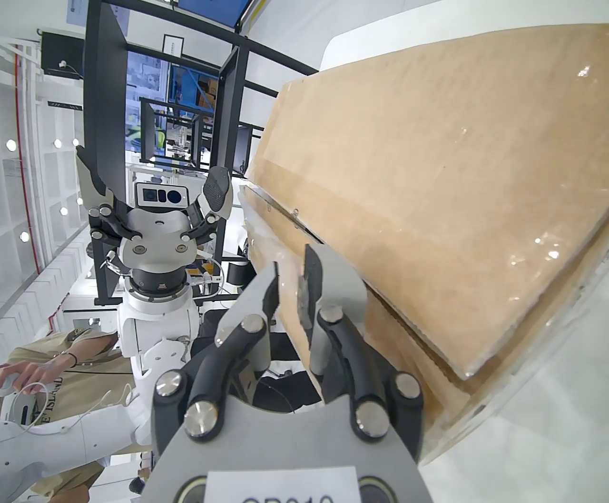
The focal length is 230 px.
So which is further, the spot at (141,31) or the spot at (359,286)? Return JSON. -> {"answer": "spot at (141,31)"}
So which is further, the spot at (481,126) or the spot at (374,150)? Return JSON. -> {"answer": "spot at (374,150)"}
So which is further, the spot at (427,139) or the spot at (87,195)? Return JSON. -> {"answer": "spot at (87,195)"}
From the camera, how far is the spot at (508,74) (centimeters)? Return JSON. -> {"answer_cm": 7.8}
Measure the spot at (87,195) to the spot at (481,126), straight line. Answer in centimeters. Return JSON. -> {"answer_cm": 26.4}
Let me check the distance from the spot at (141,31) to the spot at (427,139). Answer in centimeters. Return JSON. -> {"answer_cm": 306.7}
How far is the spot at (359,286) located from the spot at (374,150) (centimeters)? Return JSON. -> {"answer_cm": 7.5}
